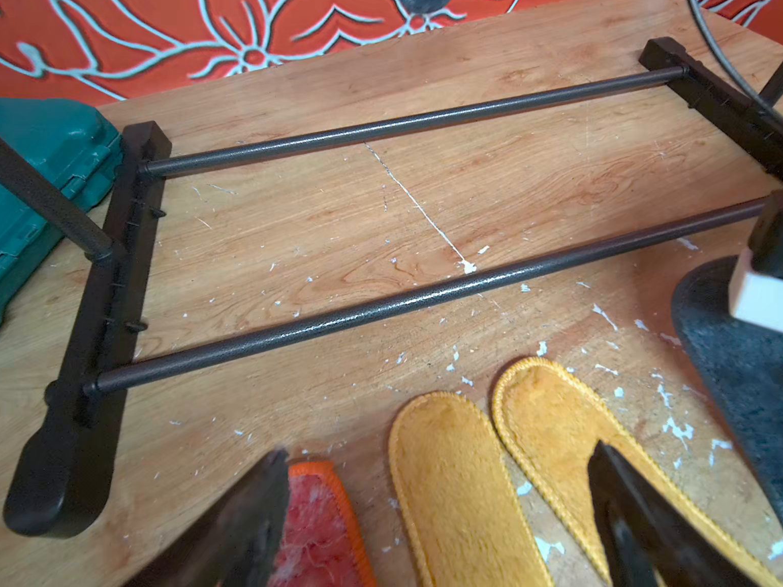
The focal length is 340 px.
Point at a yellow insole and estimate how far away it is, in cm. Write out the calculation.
Pixel: (473, 545)
Endpoints: (404, 521), (511, 482)
Size in the image = sqrt((511 - 404)**2 + (521 - 482)**2) = 114 px
Actual size ~ 5.9 cm
Depth = focal length * actual size / size in the image = 340 * 5.9 / 114 = 17.6 cm
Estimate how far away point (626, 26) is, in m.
0.49
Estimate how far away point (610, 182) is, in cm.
31.1
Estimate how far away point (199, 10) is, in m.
0.39
